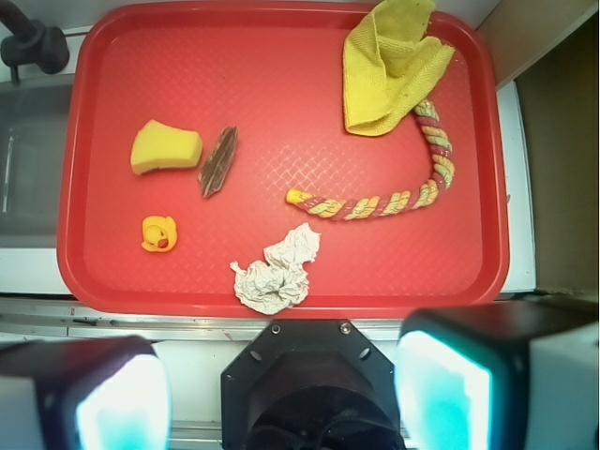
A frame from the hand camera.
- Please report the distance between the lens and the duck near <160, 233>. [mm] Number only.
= 274
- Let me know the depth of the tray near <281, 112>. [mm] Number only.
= 296
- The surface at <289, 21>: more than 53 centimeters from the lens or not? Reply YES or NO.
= NO
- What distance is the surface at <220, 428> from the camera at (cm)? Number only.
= 27.4
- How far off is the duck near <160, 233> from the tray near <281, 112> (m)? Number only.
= 0.160
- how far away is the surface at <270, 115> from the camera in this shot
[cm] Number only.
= 29.6
